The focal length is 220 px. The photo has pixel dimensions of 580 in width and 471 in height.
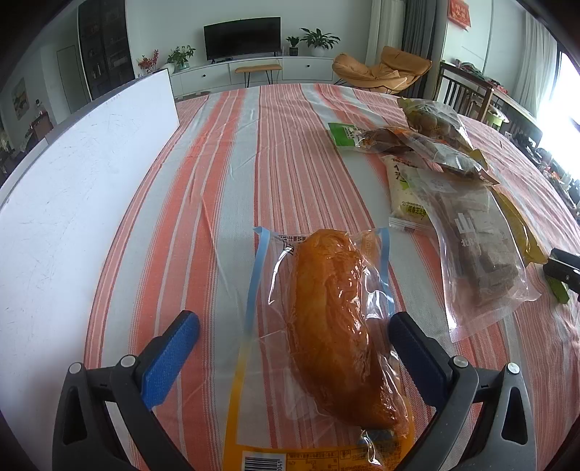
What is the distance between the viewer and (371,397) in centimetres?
7.6

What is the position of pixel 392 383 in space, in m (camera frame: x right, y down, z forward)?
(0.048, 0.065, 0.086)

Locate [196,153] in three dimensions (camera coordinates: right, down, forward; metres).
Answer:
(-0.109, -0.107, 0.219)

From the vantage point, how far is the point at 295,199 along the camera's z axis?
0.17 meters

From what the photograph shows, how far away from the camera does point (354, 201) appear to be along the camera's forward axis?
0.17 m

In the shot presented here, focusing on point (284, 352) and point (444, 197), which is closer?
point (284, 352)

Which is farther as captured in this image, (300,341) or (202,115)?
(202,115)

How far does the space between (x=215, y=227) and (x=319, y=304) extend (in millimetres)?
96

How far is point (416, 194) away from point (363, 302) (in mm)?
108

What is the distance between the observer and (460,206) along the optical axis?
138 millimetres

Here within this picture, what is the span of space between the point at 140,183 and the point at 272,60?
257.3 centimetres

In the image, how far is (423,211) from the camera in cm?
14.7

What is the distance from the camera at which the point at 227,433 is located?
0.256ft

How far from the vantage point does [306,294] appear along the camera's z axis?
10.2 cm

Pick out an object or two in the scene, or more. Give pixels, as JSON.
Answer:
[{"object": "clear-wrapped orange snack", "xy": [334, 326]}, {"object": "white board", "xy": [73, 188]}]

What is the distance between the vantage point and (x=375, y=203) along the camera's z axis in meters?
0.17

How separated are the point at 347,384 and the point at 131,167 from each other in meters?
0.25

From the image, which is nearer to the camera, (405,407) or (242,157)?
(405,407)
